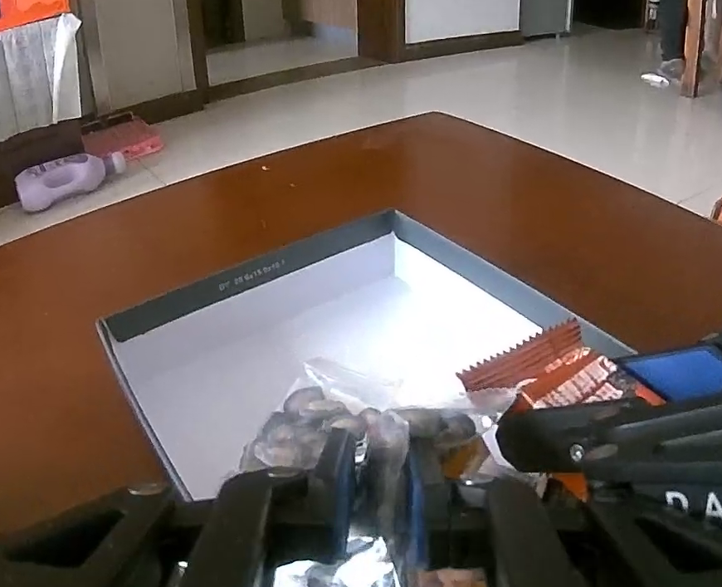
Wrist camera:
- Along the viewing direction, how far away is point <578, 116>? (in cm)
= 211.9
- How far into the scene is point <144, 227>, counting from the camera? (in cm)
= 43.0
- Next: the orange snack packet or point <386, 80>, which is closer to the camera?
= orange snack packet
